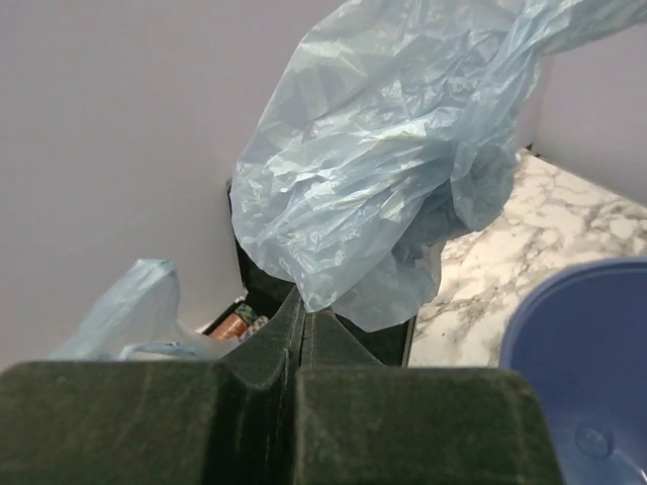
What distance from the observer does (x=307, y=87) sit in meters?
0.14

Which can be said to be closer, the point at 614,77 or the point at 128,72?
the point at 128,72

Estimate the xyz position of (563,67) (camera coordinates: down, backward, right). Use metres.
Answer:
(-0.355, -0.771, 0.468)

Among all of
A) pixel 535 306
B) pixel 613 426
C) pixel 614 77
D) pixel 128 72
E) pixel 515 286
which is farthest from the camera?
pixel 614 77

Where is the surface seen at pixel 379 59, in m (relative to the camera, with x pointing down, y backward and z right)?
(-0.062, -0.130, 0.018)

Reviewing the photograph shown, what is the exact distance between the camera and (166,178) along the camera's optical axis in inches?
19.87

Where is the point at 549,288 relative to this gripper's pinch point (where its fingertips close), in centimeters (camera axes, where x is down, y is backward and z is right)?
(1.4, -16.3, 18.3)

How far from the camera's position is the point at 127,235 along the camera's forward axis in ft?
1.70

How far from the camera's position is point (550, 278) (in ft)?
1.03

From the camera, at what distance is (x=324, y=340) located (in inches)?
3.71

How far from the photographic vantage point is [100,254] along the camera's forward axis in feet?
1.68

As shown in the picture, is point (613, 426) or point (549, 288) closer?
point (549, 288)

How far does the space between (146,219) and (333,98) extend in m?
0.46

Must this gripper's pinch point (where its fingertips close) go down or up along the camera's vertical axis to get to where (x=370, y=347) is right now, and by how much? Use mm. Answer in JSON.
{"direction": "down", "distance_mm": 116}

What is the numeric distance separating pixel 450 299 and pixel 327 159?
0.56 m

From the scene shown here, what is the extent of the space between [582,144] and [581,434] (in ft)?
1.97

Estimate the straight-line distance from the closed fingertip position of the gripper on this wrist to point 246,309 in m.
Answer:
0.51

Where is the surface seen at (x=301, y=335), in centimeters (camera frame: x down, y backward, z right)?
(2.2, -9.8, -0.6)

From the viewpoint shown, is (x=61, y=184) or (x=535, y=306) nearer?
(x=535, y=306)

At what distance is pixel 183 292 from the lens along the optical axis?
614 millimetres

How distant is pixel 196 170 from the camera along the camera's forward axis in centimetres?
52.1

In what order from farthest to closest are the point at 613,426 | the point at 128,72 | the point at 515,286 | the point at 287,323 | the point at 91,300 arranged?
1. the point at 515,286
2. the point at 91,300
3. the point at 613,426
4. the point at 128,72
5. the point at 287,323

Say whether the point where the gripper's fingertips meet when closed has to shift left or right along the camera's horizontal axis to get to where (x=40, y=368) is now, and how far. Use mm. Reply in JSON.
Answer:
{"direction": "left", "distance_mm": 19}

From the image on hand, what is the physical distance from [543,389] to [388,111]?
43.2cm

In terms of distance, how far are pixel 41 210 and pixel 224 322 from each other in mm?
288

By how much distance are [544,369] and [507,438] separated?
438mm

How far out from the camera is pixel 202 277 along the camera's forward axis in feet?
2.03
